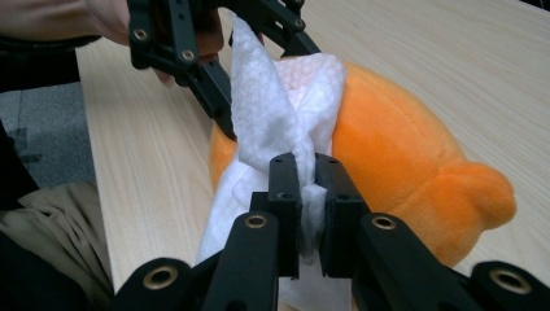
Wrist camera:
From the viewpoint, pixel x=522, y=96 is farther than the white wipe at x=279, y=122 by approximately 189 millimetres.
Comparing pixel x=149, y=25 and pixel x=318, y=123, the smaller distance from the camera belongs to pixel x=318, y=123.
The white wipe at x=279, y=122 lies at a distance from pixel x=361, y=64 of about 267 millimetres.
